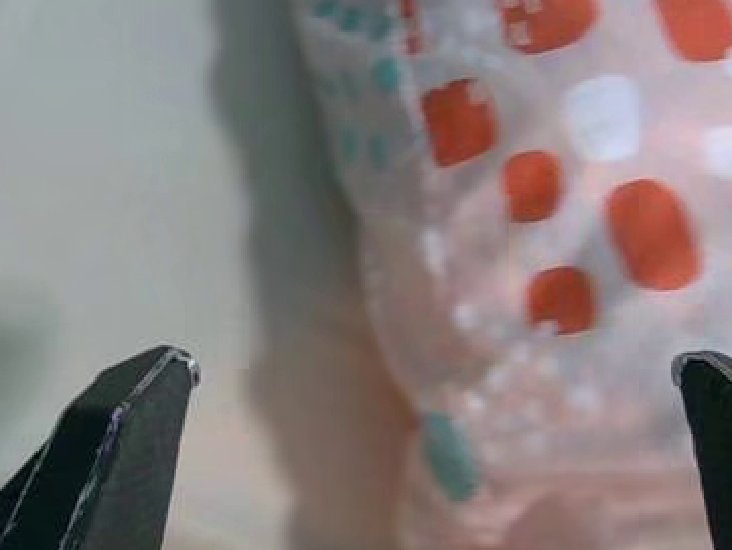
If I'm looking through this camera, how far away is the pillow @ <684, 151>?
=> 9.3 in
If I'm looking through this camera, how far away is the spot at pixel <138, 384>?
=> 3.8 in
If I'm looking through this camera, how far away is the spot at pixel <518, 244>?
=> 9.7 in
